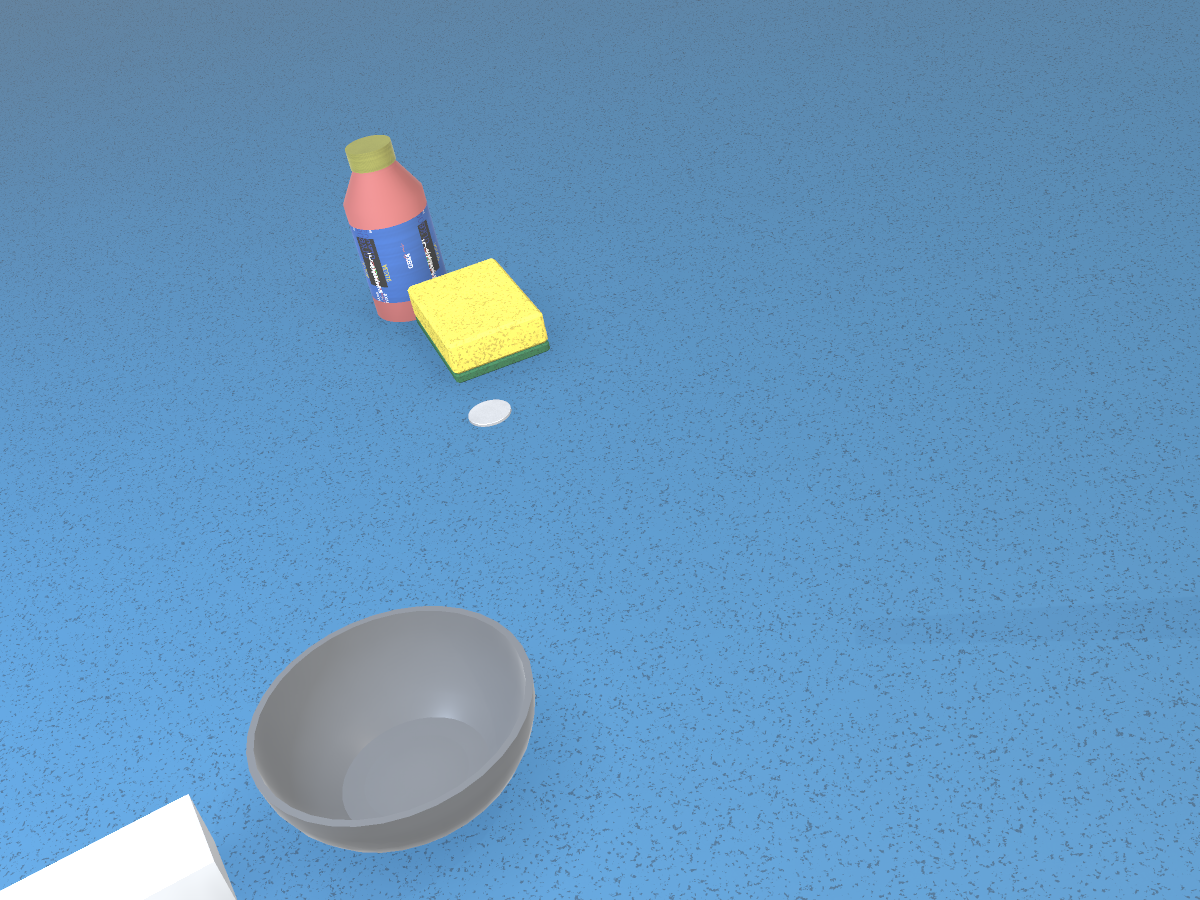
depth at the bottle @ <390, 226> (centimeters) ... 83.3
the sponge @ <478, 320> distance to camera (centimeters) ... 79.8
measured depth of the coin @ <489, 413> (centimeters) ... 75.7
the bowl @ <394, 728> depth value (centimeters) ... 55.8
d(the sponge @ <478, 320>, the spot at <384, 542>) (centimeters) ... 18.1
the spot at <52, 463> z-depth (centimeters) ... 80.4
additional distance the spot at <384, 542> beyond the spot at <1136, 795> (centimeters) ... 20.6
camera depth of the spot at <224, 899> (centimeters) ... 49.3
